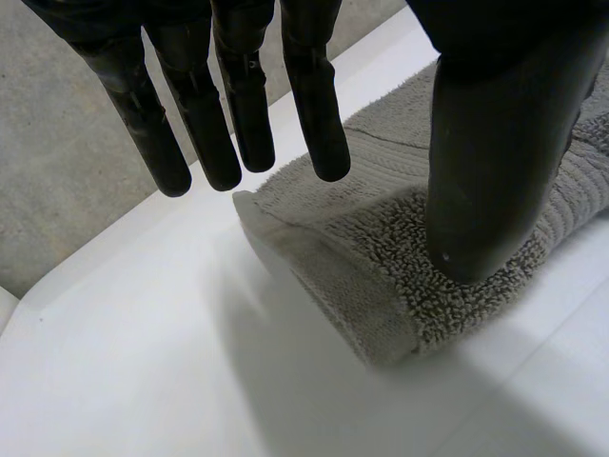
In the depth comparison of point (87, 153) and point (190, 355), the closer one is point (190, 355).
The distance between the lens and point (199, 310) is 24.4 centimetres.
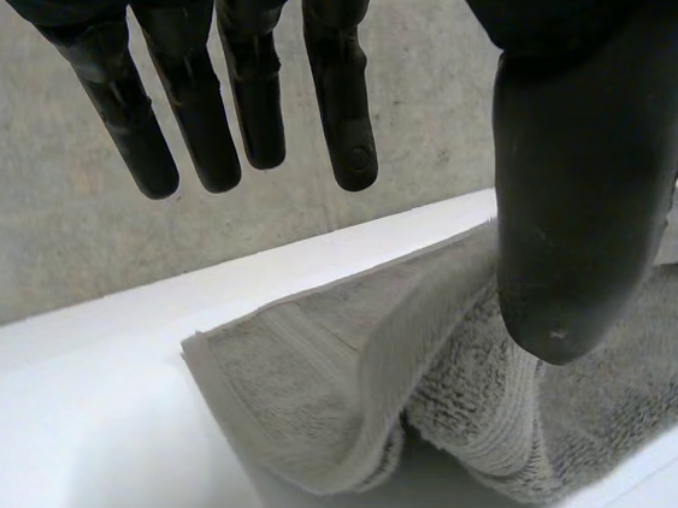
In the depth comparison of point (40, 242) and point (141, 491), the closer one is point (141, 491).
The distance between the lens and point (29, 273) is 55.8 centimetres.
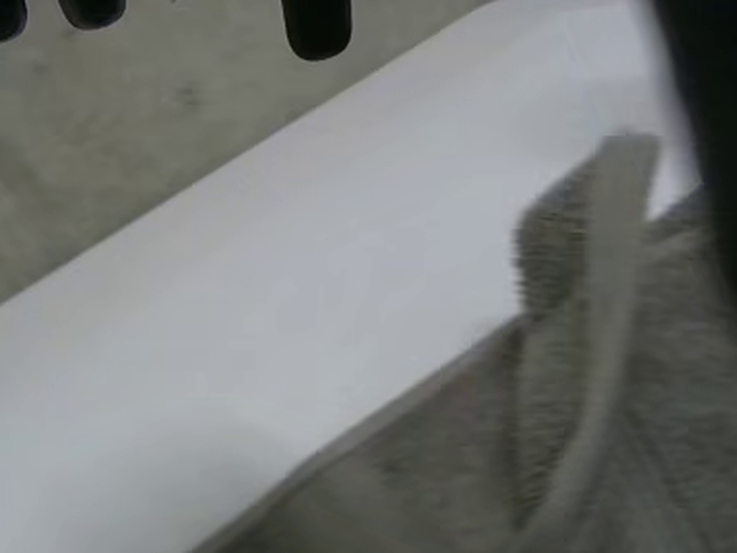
In the depth comparison of point (32, 109) and point (224, 323), the closer one is point (224, 323).
The distance between the lens and point (394, 356) is 36.3 centimetres.
